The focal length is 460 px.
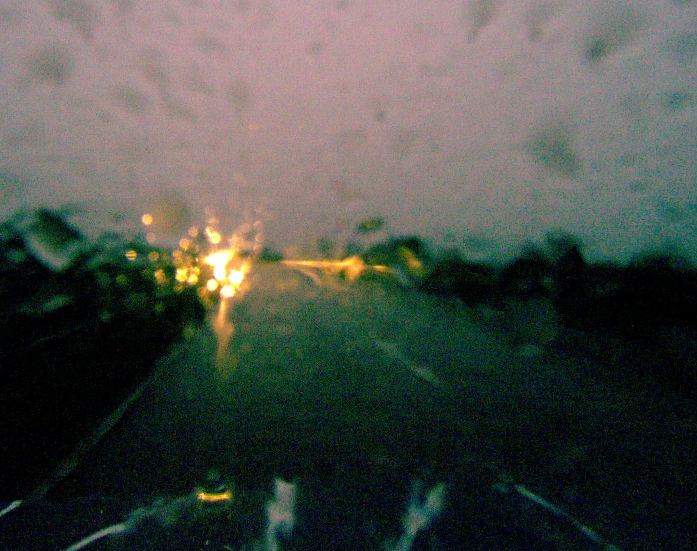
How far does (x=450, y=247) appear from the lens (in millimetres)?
69130

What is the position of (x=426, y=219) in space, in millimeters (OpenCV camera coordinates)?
(480, -359, 2999)

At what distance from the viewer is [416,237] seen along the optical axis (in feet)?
230

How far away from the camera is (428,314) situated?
11456 millimetres

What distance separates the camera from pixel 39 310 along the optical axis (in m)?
20.6

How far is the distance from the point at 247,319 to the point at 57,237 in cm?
4811

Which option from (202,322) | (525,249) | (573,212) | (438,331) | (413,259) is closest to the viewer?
(573,212)

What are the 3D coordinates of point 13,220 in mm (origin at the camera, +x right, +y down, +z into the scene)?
(-36217, -5840, 44578)

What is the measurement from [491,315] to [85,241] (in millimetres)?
50544

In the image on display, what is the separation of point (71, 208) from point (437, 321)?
52.0 metres

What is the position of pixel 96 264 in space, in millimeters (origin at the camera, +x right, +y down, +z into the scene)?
(-30383, -1211, 51299)

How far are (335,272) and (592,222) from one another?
2934cm

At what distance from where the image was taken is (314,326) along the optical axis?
393 inches

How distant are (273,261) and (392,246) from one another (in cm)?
2024

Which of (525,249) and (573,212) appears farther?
(525,249)

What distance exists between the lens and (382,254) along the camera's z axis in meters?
75.3

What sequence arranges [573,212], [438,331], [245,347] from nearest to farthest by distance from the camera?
[573,212] < [245,347] < [438,331]

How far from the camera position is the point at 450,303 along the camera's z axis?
13783mm

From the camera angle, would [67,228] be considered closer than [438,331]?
No

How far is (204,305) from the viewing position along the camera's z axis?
583 inches

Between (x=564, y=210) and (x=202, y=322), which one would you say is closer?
(x=564, y=210)

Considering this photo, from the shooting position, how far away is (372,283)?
22.2 m

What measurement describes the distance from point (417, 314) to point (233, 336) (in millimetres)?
4641
